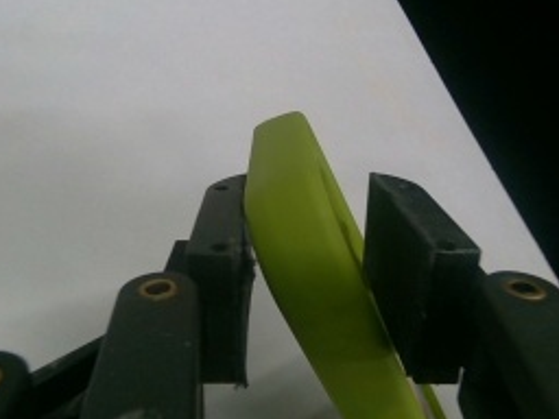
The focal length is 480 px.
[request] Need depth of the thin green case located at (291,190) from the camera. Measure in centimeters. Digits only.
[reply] 8.3
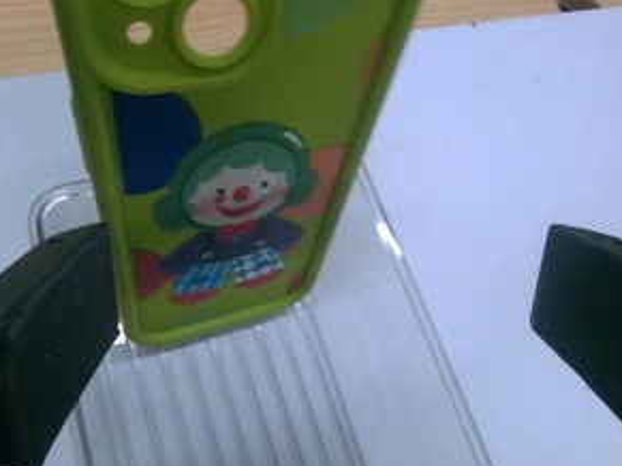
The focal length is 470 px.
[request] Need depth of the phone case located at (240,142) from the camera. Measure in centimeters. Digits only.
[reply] 11.5
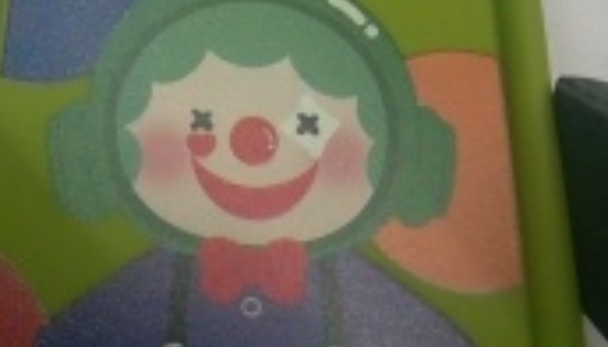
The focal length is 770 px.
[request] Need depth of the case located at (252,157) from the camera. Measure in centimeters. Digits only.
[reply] 8.3
